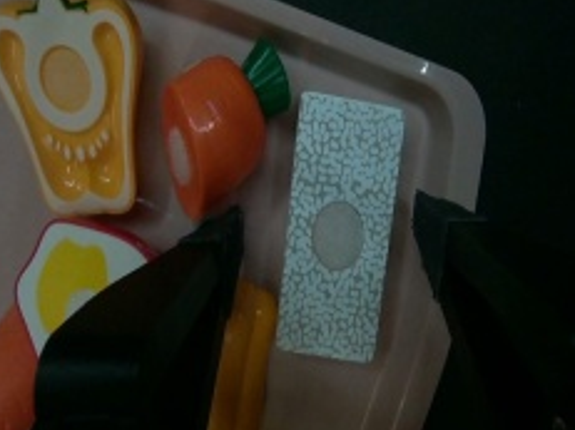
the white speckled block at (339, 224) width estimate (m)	0.037
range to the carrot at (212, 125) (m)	0.130
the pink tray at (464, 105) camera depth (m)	0.152
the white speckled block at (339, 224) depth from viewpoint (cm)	14.5
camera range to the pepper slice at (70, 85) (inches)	5.4
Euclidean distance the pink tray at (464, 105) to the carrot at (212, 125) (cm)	9.5
